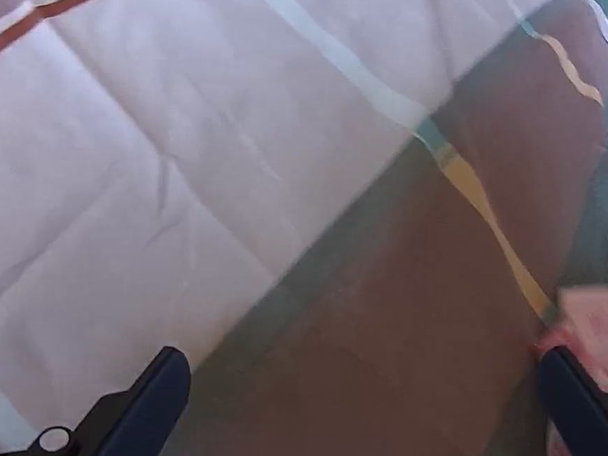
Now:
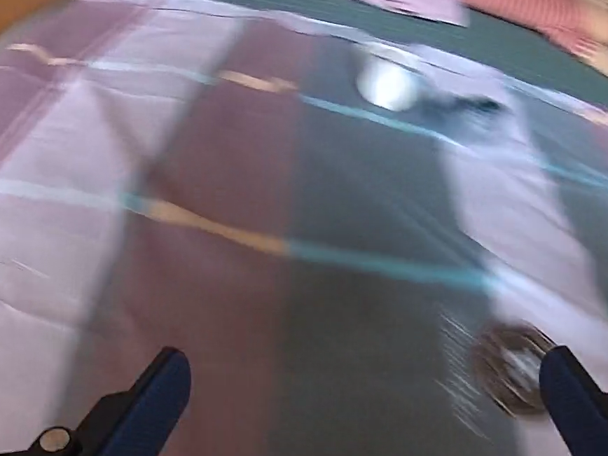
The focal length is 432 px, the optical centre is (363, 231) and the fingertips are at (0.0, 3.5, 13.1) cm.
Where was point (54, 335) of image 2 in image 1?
[232, 265]
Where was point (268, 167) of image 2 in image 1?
[555, 183]
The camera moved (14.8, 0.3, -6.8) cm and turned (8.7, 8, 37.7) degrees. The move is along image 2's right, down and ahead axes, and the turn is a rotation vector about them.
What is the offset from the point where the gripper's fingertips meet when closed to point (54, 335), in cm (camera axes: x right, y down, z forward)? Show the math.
In image 1: (232, 265)
Lens distortion: too large to triangulate
Estimated depth ~ 20.1 cm
Right of the camera ~ -18.2 cm
Down from the camera ~ 6.1 cm
From the fingertips = (right, down, depth) - fingertips = (-18.2, 6.1, 20.1) - (0.0, 3.5, 13.1) = (-18.2, 2.6, 7.0) cm
Between the fingers? no
